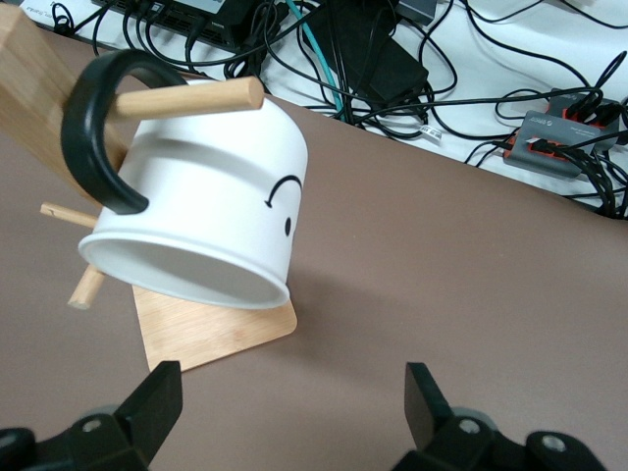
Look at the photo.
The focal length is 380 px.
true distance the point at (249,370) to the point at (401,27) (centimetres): 53.6
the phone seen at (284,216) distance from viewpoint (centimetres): not visible
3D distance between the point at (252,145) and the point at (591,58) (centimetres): 64.8
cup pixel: (211,211)
